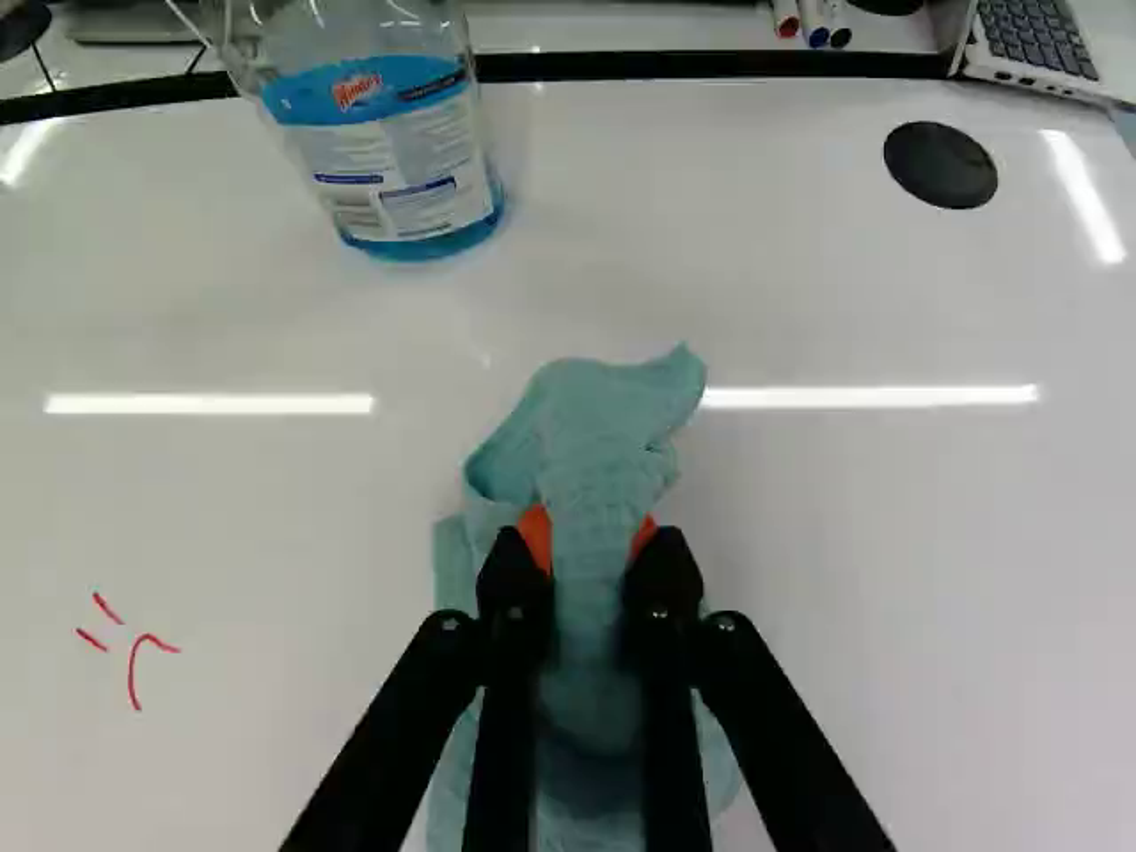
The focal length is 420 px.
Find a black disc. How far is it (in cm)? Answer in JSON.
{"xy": [941, 164], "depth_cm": 32.1}
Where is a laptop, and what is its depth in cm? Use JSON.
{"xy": [1048, 39], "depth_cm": 34.2}
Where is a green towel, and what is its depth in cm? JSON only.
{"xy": [590, 435], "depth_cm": 13.8}
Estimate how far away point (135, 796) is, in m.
0.197
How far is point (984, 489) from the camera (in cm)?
24.8
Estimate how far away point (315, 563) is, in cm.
23.2
